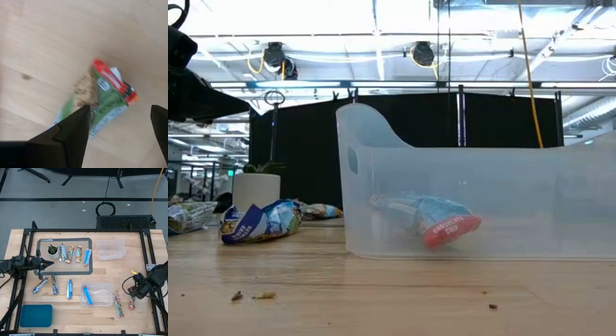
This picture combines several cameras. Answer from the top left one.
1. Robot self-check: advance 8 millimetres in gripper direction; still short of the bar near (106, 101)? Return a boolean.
true
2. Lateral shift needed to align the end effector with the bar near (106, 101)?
left 11 millimetres
